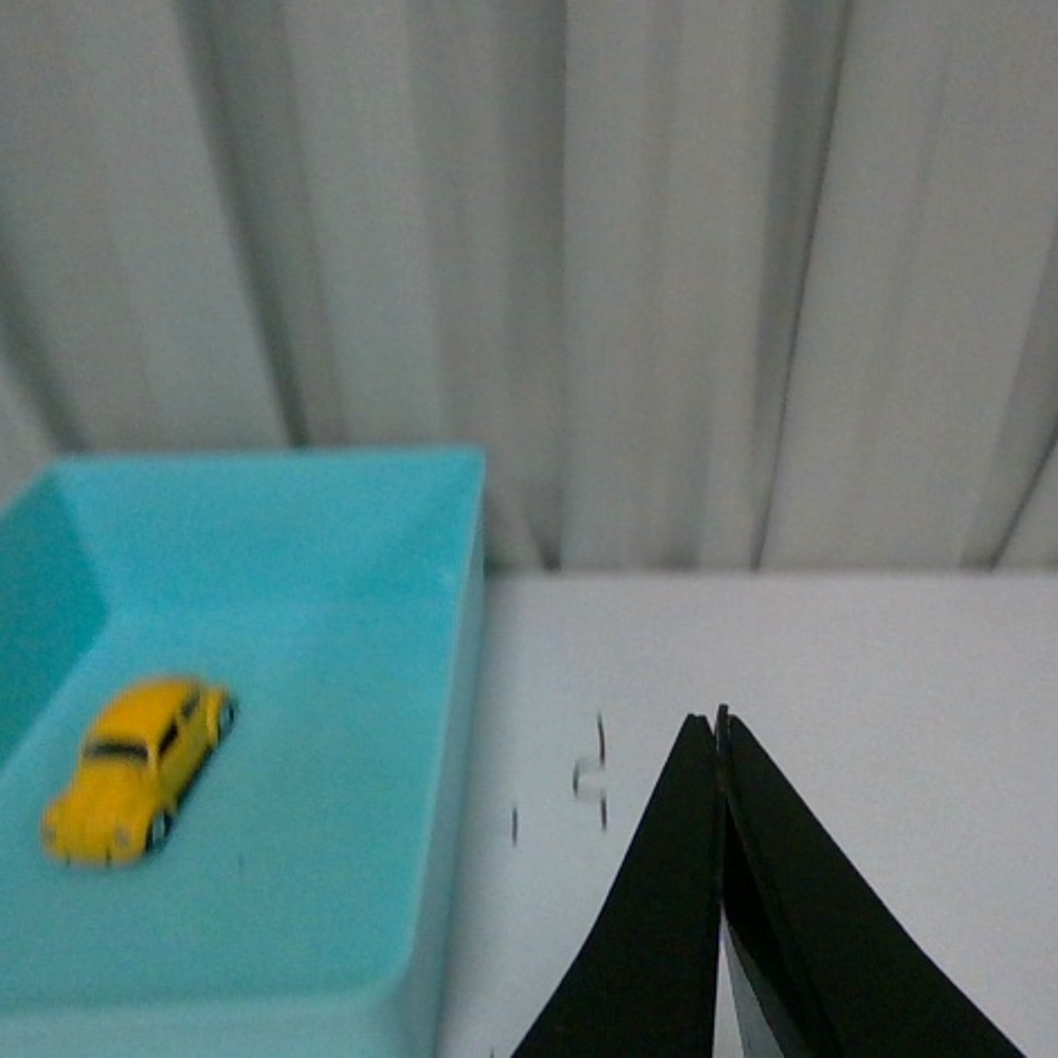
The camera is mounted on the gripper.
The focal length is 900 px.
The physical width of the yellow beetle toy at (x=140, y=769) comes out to 4.8 cm.
